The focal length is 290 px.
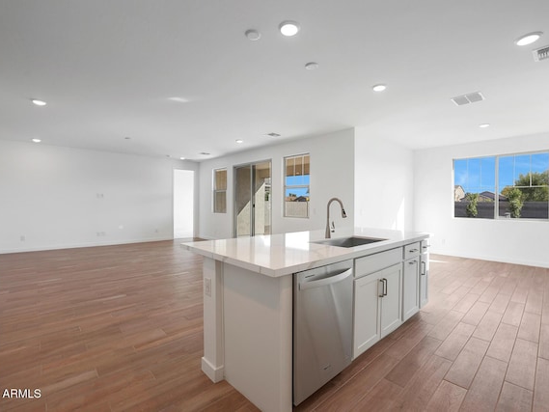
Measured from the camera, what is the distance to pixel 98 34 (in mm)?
2483

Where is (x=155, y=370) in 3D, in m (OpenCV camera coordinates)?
(-0.90, 1.24, 2.23)

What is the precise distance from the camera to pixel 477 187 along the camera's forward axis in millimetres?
6343

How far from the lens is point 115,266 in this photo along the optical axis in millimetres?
5402

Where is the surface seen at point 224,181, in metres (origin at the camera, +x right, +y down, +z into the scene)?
(-1.49, -0.72, 8.75)

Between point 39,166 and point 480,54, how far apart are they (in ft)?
28.4

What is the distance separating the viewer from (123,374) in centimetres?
218

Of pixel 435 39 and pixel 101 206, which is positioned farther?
pixel 101 206

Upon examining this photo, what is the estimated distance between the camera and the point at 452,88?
3432 mm

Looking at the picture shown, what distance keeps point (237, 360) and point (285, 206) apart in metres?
4.85

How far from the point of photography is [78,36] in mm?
2514

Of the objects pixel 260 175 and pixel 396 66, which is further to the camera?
pixel 260 175

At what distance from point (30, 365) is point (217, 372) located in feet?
4.90

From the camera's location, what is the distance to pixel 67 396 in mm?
1958

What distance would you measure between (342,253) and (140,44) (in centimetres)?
250

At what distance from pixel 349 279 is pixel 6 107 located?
17.5ft

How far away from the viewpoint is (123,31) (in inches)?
95.9

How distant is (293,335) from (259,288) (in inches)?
13.2

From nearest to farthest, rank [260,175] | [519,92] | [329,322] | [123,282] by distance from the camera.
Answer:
[329,322]
[519,92]
[123,282]
[260,175]

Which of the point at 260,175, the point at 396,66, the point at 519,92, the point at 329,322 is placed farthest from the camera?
the point at 260,175

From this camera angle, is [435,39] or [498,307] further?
[498,307]

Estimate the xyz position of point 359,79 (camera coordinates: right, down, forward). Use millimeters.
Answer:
(954, -1415, 3249)

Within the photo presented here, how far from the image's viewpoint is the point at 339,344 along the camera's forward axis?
2000mm
